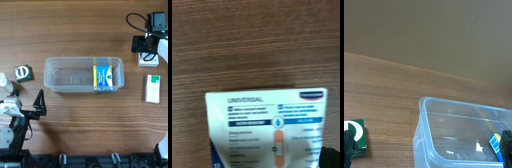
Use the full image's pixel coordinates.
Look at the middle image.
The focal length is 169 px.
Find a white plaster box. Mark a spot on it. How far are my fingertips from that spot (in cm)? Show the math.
Where the fingertips would meet: pixel (244, 154), depth ≈ 9.5 cm
White plaster box: pixel (267, 132), depth ≈ 10.8 cm
Forward = object depth − fingertip depth = 10.8 − 9.5 = 1.3 cm
Right of the fingertips ≈ 1.5 cm
Down from the fingertips ≈ -1.0 cm
Total distance = √(forward² + right² + down²) = √(1.3² + 1.5² + (-1.0)²) = 2.2 cm
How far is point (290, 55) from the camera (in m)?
0.15
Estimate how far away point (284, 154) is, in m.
0.11
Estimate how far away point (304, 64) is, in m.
0.15
